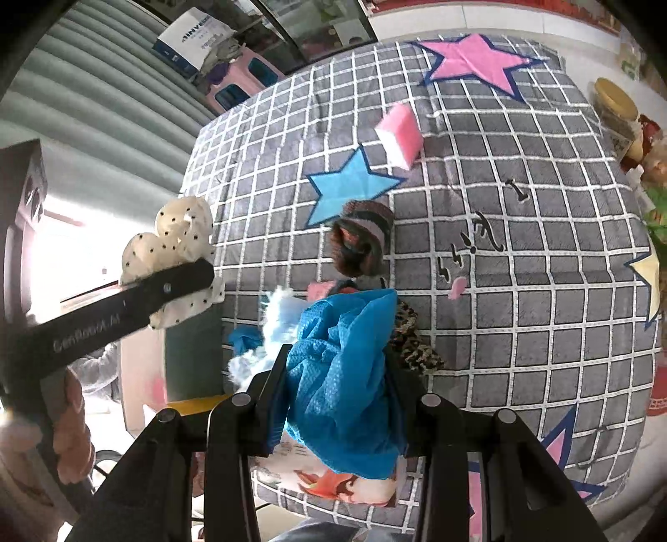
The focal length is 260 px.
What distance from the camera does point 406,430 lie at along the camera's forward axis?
67mm

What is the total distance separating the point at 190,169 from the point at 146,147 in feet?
2.07

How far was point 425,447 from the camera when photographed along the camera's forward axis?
6.3 cm

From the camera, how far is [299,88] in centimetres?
37.5

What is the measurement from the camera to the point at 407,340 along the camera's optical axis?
22.3 cm

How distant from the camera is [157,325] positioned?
12.4 centimetres

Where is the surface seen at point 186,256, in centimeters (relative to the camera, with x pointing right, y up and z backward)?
(-8.9, 1.6, -13.3)

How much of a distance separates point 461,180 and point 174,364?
40.1 cm

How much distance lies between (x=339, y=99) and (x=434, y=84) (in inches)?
6.01

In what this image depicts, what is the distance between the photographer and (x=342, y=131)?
0.32m

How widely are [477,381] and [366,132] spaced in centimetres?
32.9

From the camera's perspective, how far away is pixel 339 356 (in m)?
0.08

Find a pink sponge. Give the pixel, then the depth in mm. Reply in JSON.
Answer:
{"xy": [399, 134], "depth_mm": 217}

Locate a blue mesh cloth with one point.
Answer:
(345, 375)

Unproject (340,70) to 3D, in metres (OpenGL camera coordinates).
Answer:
(0.006, 0.382, -0.341)

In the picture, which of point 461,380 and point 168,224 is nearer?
point 168,224

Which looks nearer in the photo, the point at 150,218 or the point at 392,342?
the point at 392,342

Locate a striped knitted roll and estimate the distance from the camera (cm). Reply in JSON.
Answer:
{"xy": [362, 242], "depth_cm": 21.5}

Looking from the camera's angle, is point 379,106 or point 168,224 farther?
point 379,106

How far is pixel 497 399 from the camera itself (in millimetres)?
194
